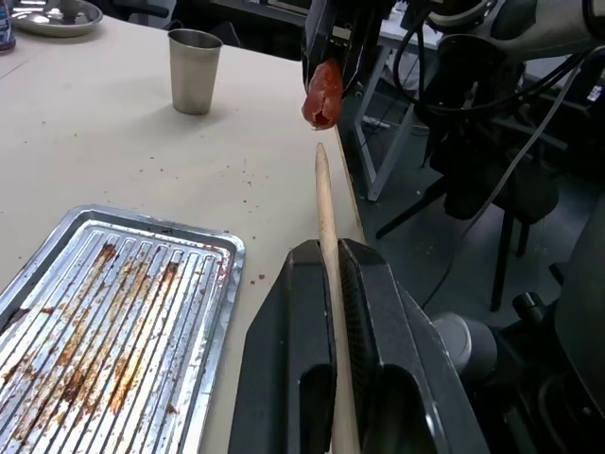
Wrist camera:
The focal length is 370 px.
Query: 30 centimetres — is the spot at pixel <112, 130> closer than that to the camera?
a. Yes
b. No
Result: b.
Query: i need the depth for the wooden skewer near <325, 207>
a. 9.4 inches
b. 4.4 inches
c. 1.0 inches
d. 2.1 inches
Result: b.
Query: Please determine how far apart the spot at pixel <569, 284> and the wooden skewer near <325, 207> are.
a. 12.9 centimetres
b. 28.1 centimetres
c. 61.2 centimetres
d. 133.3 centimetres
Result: b.
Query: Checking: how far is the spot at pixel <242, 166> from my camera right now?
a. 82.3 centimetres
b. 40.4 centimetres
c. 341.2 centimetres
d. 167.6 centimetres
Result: b.
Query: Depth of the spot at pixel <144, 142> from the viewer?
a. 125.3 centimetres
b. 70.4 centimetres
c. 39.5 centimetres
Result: c.
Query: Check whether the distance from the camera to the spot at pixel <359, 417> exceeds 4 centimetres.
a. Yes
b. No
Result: a.
